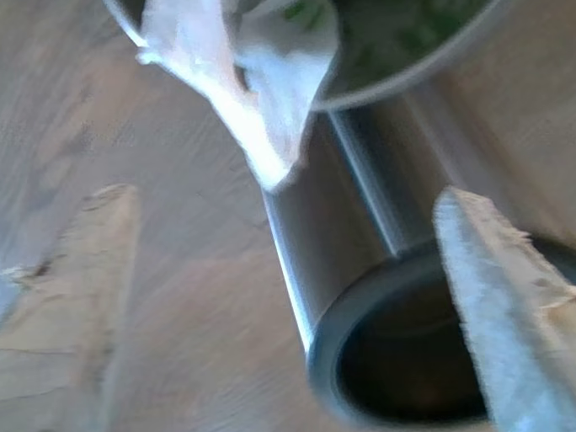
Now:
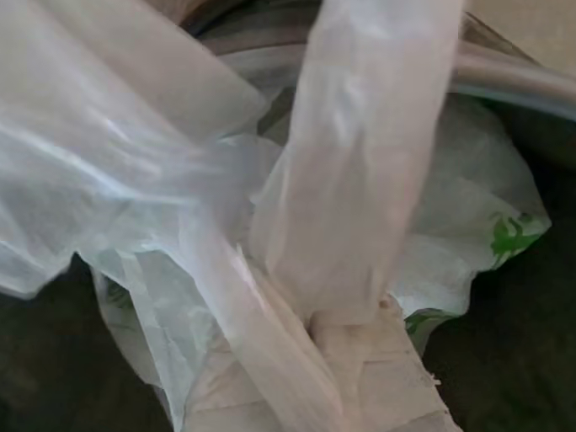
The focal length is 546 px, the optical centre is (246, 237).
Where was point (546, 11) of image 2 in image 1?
out of view
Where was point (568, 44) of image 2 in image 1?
out of view
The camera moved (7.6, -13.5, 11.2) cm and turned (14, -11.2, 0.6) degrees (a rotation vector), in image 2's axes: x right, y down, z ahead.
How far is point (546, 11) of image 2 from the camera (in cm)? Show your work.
Match in image 1: out of view, so can't triangulate
Depth ≈ 34.1 cm
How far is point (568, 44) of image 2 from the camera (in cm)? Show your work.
Match in image 1: out of view, so can't triangulate
Depth ≈ 34.9 cm
